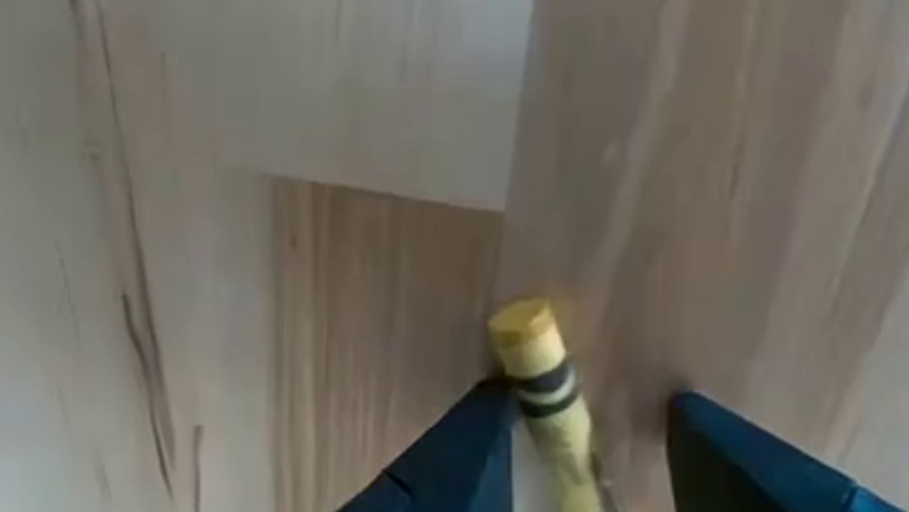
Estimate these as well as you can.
- What is the fingertip distance to the yellow crayon at pixel column 527, row 334? No need to be exact.
- The yellow crayon at pixel column 527, row 334 is 19 mm away.
